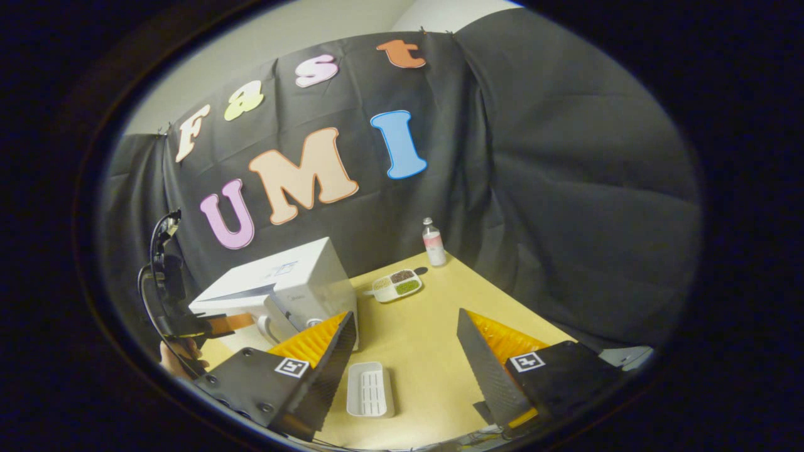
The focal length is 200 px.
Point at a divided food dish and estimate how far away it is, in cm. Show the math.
Position in the image: (395, 285)
Opposite edges: (373, 295), (419, 277)
Size in pixels = sqrt((419 - 373)^2 + (295 - 277)^2) = 49 px
Actual size: about 16.4 cm
Distance from the camera = focal length * actual size / size in pixels = 200 * 16.4 / 49 = 66.9 cm
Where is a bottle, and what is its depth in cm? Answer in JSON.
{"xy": [433, 242], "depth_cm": 66.4}
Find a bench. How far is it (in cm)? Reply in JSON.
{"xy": [433, 326], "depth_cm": 42.7}
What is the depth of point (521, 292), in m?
0.880
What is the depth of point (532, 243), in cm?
75.2
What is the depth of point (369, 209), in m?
0.750
